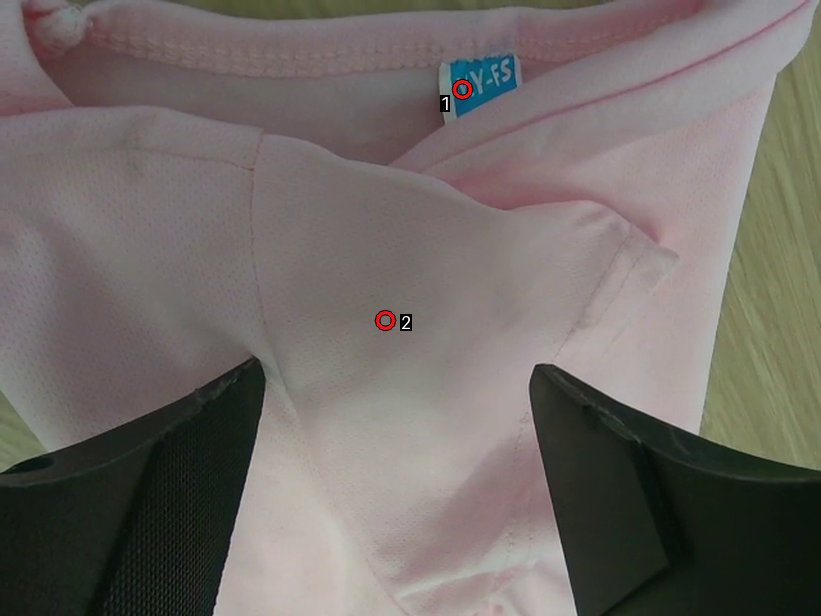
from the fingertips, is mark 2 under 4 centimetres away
Yes.
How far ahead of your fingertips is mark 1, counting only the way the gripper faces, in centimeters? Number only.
4.6
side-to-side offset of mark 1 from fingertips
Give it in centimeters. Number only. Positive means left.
-1.7
